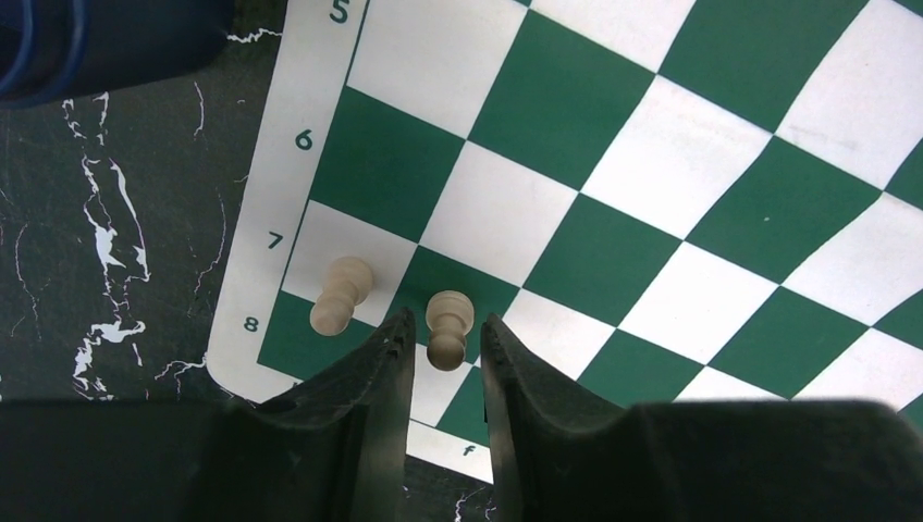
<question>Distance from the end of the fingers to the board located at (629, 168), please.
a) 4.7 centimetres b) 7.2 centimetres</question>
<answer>b) 7.2 centimetres</answer>
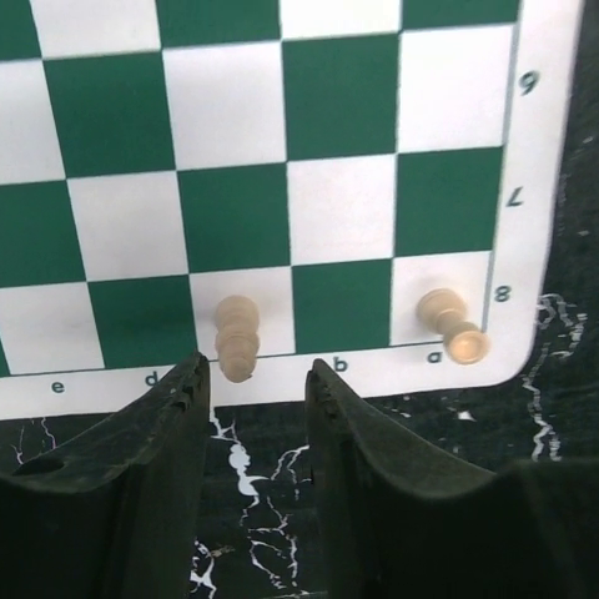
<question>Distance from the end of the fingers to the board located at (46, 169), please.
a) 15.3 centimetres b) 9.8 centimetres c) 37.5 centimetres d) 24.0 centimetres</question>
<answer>b) 9.8 centimetres</answer>
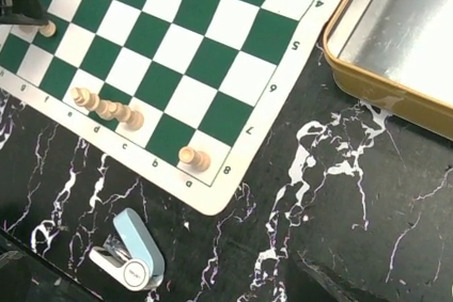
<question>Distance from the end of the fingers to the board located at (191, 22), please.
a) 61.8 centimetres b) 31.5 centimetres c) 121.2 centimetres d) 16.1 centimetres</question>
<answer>b) 31.5 centimetres</answer>
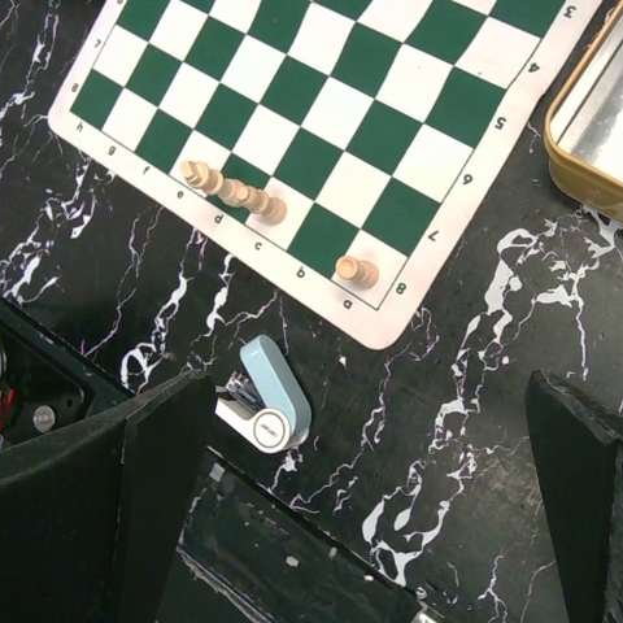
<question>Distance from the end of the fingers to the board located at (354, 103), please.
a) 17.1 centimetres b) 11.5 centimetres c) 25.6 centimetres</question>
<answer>c) 25.6 centimetres</answer>
